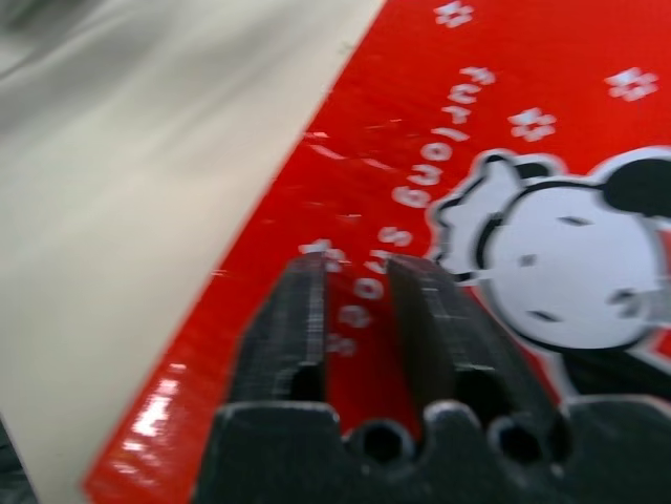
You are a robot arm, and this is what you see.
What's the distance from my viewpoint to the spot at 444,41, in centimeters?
about 14.6 cm
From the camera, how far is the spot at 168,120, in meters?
about 0.254 m
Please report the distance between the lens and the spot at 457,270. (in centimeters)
about 11.4 cm
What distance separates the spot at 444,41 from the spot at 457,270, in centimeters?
about 8.6 cm
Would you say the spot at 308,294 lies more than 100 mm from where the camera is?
no
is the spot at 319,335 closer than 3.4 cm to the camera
no
